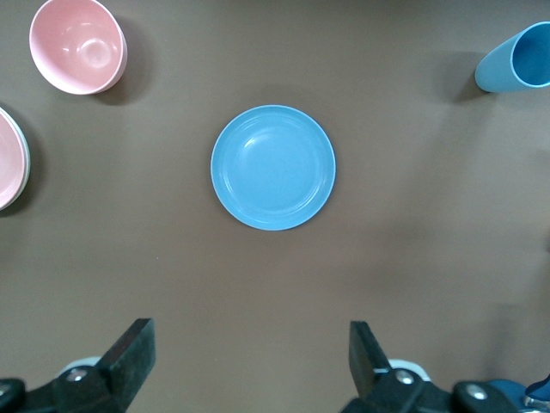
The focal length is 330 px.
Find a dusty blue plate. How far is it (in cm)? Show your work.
Location: (273, 167)
Edges: (210, 168), (336, 168)
Span in pixels = 336 - 210 = 126 px
Physical span ~ 20.2 cm
Depth = focal length * physical span / span in pixels = 330 * 20.2 / 126 = 52.9 cm
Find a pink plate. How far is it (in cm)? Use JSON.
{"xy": [7, 159], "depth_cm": 54.9}
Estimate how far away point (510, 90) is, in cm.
47.8
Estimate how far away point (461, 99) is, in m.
0.528
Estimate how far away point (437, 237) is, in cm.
56.5
